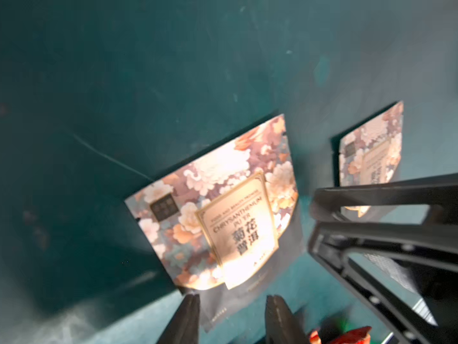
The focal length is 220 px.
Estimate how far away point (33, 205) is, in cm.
6.7
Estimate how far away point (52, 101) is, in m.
0.063
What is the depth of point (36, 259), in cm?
7.1
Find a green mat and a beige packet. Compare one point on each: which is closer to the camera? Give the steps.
Green mat: pixel (63, 133), depth: about 6.6 cm
Beige packet: pixel (219, 216), depth: about 10.3 cm
Comparison: 6.6 < 10.3
Closer: green mat
